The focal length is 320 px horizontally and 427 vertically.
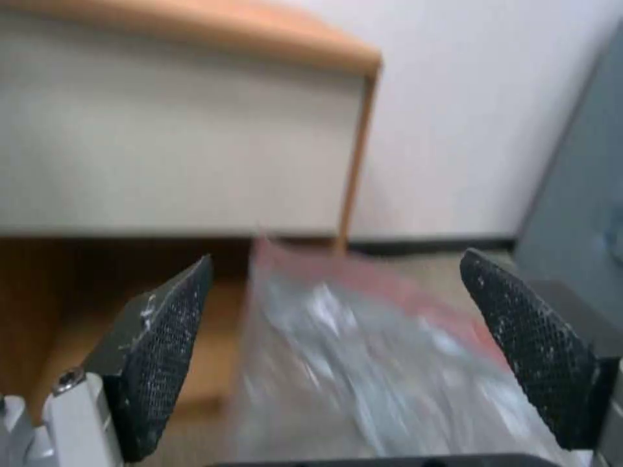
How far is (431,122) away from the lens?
0.607 meters

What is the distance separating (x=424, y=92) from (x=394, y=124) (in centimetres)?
6.5

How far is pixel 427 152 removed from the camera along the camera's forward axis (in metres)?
0.654

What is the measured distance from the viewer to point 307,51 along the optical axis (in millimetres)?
244

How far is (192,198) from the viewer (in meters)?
0.309

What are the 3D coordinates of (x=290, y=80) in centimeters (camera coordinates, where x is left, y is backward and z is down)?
(1.7, -26.7, -10.0)

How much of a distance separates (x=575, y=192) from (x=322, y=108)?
2.541ft

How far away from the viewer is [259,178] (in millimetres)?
315

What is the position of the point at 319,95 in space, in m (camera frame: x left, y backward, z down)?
(-0.008, -0.275, -0.094)

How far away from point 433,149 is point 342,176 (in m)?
0.406

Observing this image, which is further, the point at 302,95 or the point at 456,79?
the point at 456,79

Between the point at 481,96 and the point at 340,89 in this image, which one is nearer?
the point at 340,89

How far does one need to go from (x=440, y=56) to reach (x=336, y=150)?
0.368m

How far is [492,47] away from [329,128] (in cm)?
47.8

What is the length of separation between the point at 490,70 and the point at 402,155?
20.2 cm

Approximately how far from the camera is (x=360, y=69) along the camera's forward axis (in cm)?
26.1

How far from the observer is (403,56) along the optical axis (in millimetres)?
545

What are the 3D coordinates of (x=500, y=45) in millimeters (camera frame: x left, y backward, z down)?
(-361, -597, -277)

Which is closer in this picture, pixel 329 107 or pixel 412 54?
pixel 329 107

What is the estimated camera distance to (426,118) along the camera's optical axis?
59.9cm

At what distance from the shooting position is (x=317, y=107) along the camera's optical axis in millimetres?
282
